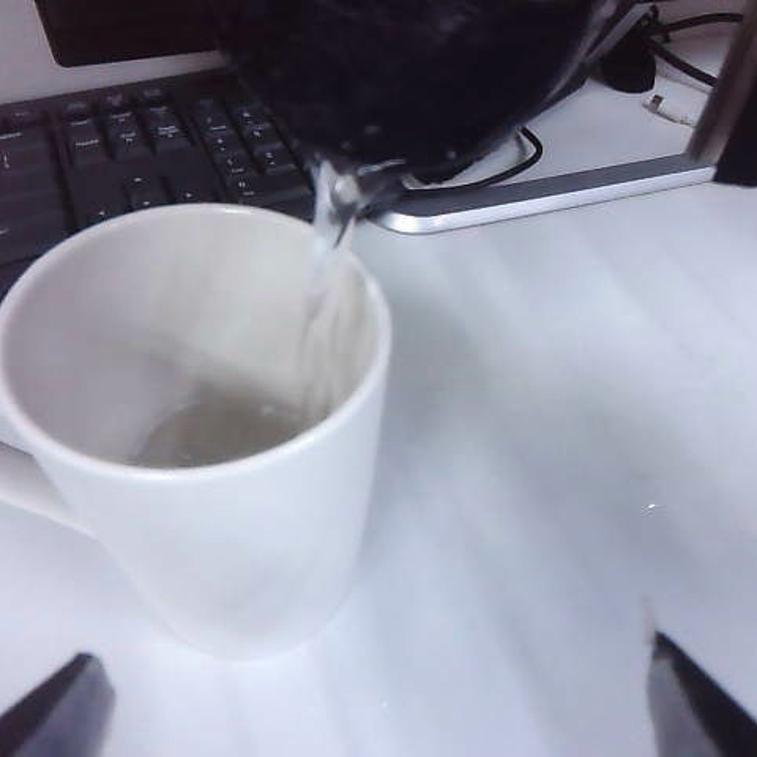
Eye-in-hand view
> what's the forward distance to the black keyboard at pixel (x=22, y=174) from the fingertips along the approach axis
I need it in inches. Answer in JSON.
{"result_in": 10.3}
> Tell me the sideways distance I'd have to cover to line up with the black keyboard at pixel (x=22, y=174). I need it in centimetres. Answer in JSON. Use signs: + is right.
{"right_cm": -18.1}
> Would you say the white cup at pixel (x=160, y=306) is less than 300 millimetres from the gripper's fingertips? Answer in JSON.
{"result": true}
